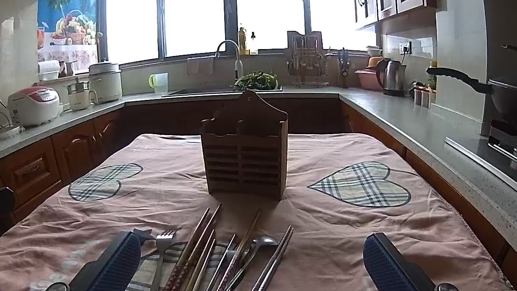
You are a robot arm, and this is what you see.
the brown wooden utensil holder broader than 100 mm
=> Yes
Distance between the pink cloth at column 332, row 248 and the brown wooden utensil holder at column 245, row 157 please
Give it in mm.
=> About 218 mm
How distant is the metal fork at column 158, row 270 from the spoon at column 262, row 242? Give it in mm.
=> About 143 mm
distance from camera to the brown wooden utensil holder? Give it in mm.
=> About 464 mm
